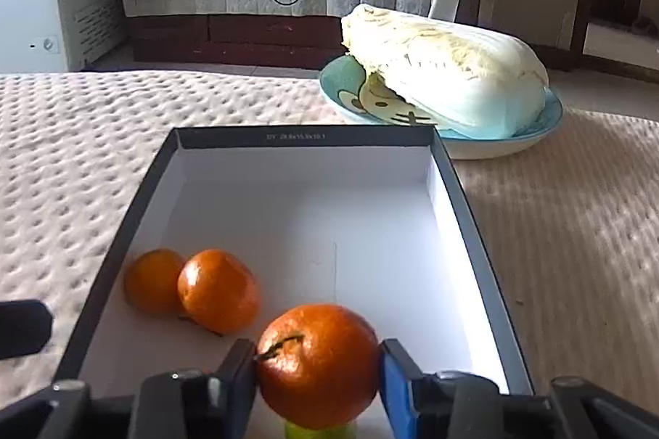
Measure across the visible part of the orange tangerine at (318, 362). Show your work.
True size ~ 3.3 cm
Edge pixels: (314, 303), (323, 429)
Size in the image = sqrt((323 - 314)**2 + (429 - 303)**2) = 126 px
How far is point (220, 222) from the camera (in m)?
0.32
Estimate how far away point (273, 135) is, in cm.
34.5
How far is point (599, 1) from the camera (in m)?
2.76
